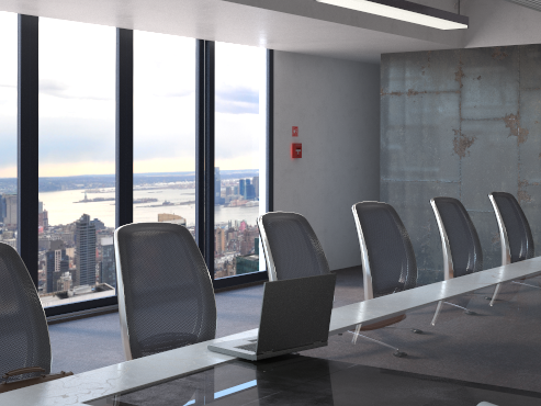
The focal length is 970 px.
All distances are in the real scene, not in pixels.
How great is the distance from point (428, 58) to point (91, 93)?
154 inches

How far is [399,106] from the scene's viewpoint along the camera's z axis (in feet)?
35.4

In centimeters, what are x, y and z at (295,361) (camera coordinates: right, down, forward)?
(9, 55, 343)

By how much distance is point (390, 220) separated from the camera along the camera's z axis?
584 cm

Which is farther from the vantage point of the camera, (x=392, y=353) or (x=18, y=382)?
(x=392, y=353)

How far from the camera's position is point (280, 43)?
9804 mm

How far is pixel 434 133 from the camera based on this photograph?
34.6ft

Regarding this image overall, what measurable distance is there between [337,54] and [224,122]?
1.77 meters

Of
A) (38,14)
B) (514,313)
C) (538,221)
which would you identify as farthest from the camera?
(538,221)

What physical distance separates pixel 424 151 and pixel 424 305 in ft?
20.2

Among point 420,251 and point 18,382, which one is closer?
point 18,382

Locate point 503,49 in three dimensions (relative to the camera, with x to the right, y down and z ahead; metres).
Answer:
(2.41, -1.59, 10.06)

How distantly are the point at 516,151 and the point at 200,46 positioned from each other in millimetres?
3411

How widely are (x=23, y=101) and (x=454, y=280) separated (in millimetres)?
4102

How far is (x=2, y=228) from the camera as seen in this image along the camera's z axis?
308 inches

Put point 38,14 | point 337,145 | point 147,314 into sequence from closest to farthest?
point 147,314, point 38,14, point 337,145

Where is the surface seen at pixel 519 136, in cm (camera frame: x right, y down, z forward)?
(255, -68, 1001)

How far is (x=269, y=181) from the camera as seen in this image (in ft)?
35.2

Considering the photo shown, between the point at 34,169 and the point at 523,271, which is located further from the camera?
the point at 34,169

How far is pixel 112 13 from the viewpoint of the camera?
24.9 feet

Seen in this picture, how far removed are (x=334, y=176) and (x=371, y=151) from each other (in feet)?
3.14

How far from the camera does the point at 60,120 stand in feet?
27.2

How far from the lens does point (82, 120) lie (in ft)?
27.9
